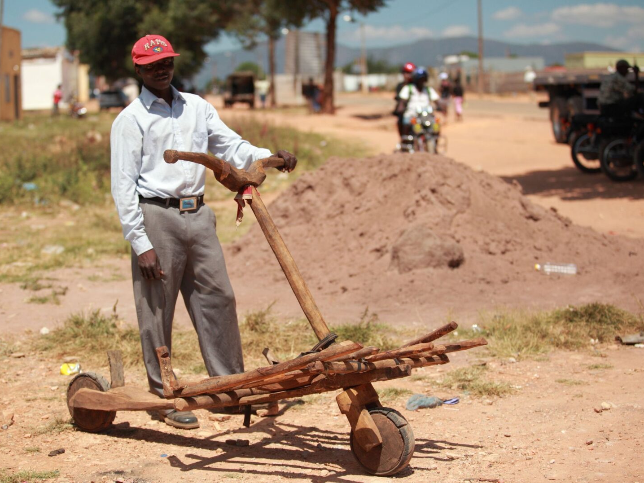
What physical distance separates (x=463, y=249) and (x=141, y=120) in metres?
3.75

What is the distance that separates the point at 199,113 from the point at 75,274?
403 centimetres

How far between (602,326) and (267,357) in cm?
268

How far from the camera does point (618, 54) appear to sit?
100 ft

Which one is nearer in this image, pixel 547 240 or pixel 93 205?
pixel 547 240

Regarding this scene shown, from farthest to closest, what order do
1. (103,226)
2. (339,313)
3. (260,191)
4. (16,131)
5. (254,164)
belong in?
1. (16,131)
2. (260,191)
3. (103,226)
4. (339,313)
5. (254,164)

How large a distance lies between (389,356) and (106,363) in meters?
2.50

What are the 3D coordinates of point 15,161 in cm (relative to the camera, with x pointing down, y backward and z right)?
(-136, -1230, -521)

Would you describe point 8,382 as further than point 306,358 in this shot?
Yes

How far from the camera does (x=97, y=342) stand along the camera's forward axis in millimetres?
4956

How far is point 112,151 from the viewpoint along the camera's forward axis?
3561mm

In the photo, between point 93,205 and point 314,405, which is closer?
point 314,405

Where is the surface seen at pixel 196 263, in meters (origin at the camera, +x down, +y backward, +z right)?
(0.11, -3.70, -0.64)

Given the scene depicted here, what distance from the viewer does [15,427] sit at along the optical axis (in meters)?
3.75

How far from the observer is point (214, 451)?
11.6 ft

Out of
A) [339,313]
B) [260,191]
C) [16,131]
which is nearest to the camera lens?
[339,313]

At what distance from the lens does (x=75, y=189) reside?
11313 millimetres

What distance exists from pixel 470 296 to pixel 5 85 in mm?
28389

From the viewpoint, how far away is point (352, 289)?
20.7 ft

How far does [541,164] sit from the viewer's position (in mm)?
14599

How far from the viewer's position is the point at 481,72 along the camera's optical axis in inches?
1734

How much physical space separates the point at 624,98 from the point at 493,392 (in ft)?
26.5

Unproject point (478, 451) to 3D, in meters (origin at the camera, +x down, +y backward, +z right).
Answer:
(0.96, -3.30, 0.72)
